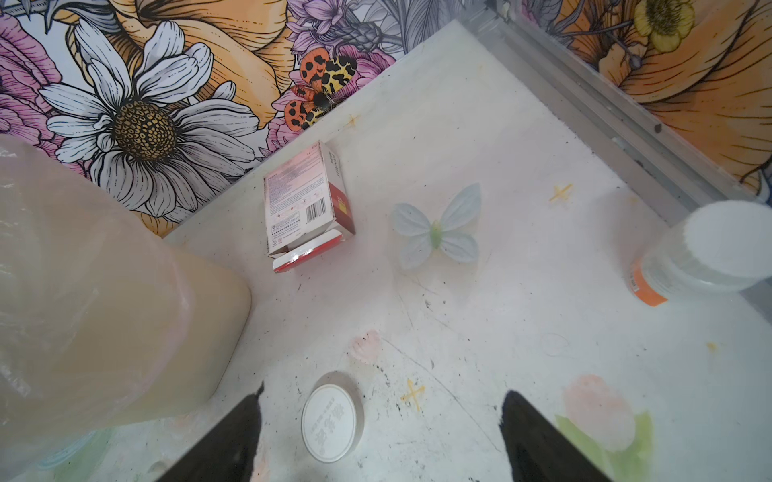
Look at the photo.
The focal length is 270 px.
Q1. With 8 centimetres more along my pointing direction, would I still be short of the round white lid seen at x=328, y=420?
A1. Yes.

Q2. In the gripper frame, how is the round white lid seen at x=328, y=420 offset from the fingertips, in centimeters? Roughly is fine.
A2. 5 centimetres to the left; 17 centimetres down; 11 centimetres forward.

